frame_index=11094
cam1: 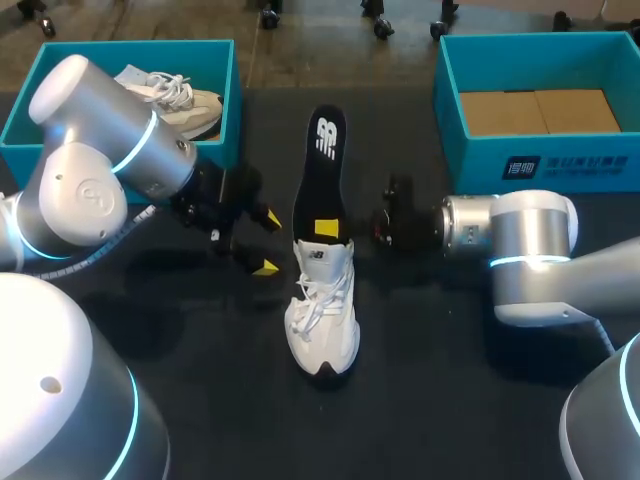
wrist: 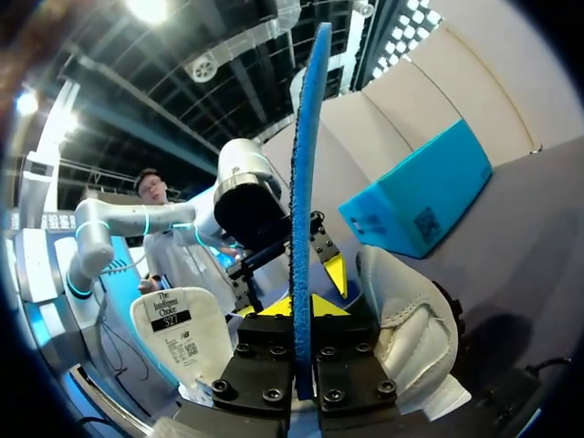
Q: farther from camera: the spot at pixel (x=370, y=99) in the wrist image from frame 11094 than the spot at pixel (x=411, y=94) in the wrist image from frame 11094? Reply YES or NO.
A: YES
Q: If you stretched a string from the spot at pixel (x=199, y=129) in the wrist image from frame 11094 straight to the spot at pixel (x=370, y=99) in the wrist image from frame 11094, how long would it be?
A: 4.55 meters
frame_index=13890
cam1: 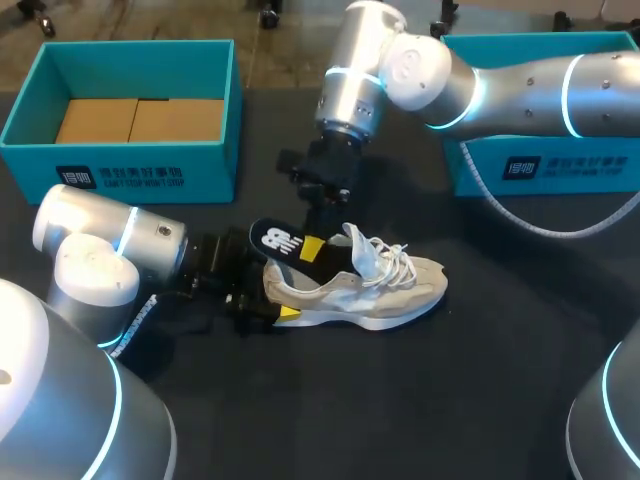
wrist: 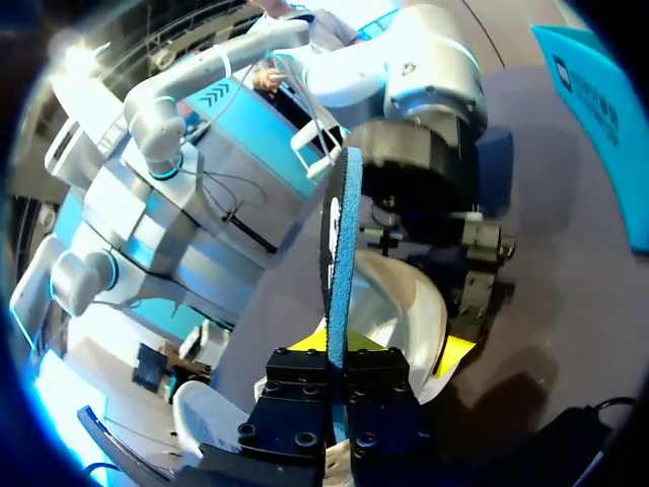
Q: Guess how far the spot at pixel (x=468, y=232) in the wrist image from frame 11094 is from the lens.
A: 0.21 meters
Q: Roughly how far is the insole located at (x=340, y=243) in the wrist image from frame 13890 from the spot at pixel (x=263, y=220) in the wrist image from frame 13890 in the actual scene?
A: 2.42 meters
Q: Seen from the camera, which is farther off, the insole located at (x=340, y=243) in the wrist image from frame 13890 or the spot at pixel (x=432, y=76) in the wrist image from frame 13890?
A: the spot at pixel (x=432, y=76) in the wrist image from frame 13890
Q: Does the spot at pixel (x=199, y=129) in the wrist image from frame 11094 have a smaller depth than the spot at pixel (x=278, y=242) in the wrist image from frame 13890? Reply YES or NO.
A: NO
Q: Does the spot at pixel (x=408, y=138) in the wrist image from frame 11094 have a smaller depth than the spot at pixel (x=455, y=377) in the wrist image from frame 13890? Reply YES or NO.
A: NO
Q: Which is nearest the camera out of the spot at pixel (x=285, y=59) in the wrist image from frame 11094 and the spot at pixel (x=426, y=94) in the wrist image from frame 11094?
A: the spot at pixel (x=426, y=94) in the wrist image from frame 11094
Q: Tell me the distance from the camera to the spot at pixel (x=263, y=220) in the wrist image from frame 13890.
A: 2.31 meters
